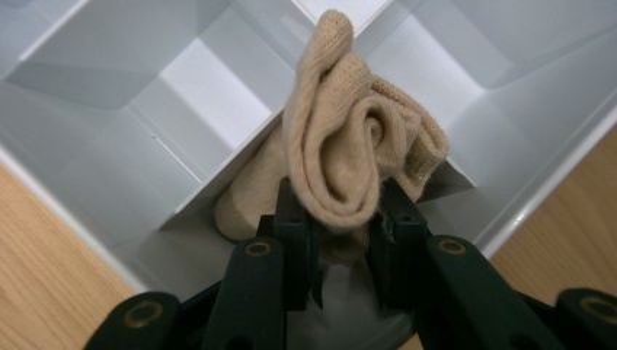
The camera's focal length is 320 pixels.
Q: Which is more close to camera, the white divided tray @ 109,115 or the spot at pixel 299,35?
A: the spot at pixel 299,35
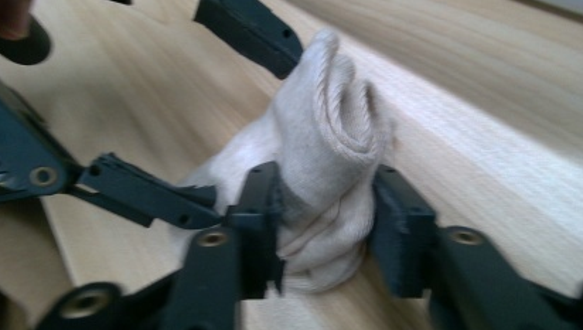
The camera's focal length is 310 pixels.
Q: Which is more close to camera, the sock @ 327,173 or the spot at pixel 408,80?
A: the sock @ 327,173
